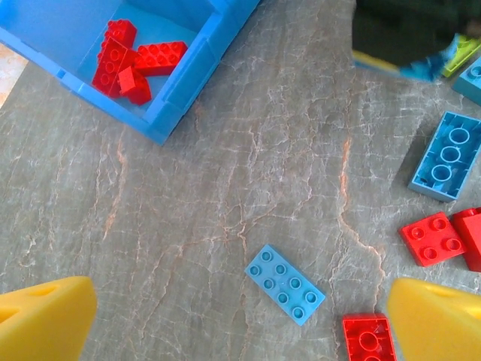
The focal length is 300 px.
Does the red lego at <433, 241> fall inside the left half of the frame?
Answer:
No.
If the box drawn around the light blue brick at <294, 293> is expanded until it covers the red lego at <433, 241> too, which vertical edge of the box stays where it was, the left or right one?
Answer:
Left.
